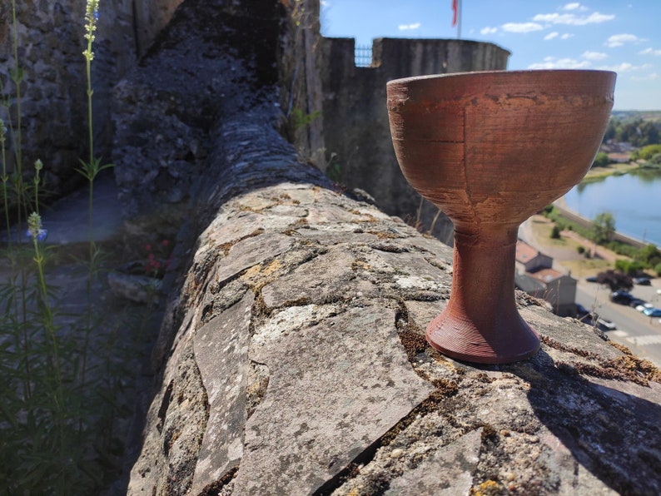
The longest measurement of the goblet stem at (483,300) is around 6.8 cm.
The physical length of the wooden goblet comes to roughly 13.5 cm.
The vector from the goblet stem at (483,300) to the wooden goblet at (494,181) has a length of 6.7 cm.
